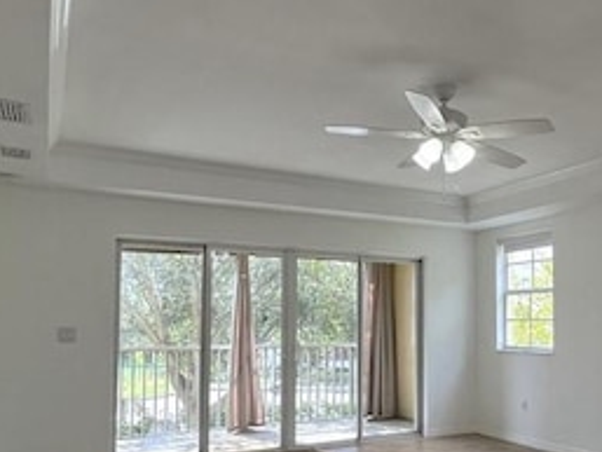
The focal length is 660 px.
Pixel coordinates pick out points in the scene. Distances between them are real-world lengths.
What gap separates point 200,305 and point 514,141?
124 inches

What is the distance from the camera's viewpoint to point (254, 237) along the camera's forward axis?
638 cm

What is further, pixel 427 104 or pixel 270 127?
pixel 270 127

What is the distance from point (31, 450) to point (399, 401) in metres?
4.37

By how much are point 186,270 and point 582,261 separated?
11.8 feet

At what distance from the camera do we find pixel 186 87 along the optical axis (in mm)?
4097

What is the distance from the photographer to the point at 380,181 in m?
6.26

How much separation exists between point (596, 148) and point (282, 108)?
233cm

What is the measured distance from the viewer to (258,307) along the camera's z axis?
264 inches

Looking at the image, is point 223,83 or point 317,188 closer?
point 223,83

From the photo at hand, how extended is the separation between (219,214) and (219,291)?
0.73 metres

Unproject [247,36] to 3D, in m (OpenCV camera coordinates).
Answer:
(-0.21, -0.87, 3.33)

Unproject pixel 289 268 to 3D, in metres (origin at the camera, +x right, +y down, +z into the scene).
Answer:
(-0.07, 0.42, 6.52)

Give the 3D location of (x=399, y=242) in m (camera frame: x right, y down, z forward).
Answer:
(1.06, 0.18, 6.95)

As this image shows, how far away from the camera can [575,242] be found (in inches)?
227

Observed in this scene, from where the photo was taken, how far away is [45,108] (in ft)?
12.1

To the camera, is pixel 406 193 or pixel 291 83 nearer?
pixel 291 83

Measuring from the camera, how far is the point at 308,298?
6694mm

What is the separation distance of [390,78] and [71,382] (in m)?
3.64

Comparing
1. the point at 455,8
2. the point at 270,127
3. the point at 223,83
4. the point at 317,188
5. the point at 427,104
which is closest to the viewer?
the point at 455,8

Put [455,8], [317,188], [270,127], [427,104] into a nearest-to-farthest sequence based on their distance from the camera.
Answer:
[455,8]
[427,104]
[270,127]
[317,188]

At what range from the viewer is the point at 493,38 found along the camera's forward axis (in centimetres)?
306

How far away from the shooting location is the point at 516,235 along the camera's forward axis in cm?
665
